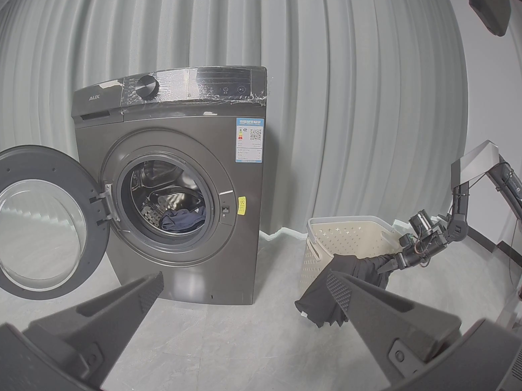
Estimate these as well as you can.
### How long is the white label @ (249,133) in actual size? A rough figure will do. Write numbers in words.
eleven centimetres

### What distance separates the white label @ (249,133) from the camera? A rough figure will do. Write numbers in words.
forty-one centimetres

### For a two-finger grasp, how wide is the white label @ (249,133)? A rough figure will do. Write numbers in words.
seven centimetres

